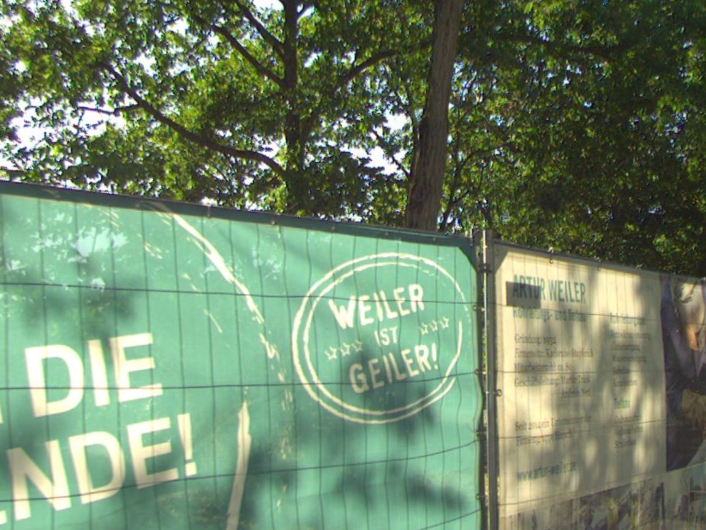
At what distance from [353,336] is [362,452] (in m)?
5.60

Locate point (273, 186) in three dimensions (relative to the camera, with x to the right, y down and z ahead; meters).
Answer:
(-1.30, -1.23, 14.12)

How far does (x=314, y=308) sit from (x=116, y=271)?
70 centimetres

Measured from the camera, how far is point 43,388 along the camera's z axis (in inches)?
86.7

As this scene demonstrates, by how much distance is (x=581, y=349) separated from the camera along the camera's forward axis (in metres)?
3.96

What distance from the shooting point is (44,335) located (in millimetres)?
2233

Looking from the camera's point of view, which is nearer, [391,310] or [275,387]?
[275,387]

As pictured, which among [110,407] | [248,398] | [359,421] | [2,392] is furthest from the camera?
[359,421]

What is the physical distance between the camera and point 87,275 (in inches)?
92.3

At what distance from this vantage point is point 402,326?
3091 mm

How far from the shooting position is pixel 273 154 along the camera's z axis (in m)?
14.3

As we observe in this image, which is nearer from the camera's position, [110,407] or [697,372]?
[110,407]

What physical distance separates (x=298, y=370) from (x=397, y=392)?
1.47 ft

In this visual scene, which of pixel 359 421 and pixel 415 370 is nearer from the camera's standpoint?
pixel 415 370

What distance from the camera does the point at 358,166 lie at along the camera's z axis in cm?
1650

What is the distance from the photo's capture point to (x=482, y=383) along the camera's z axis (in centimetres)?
333

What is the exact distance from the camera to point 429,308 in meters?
3.20

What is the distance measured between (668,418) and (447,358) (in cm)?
202

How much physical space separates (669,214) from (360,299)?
15.5 metres

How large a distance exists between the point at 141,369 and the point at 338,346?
0.73m

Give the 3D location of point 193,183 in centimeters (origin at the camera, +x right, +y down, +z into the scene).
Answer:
(-341, -165, 1835)

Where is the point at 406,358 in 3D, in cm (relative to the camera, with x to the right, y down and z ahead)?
(20, 33, 307)

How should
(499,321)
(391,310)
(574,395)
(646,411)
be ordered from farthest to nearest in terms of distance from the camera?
(646,411), (574,395), (499,321), (391,310)
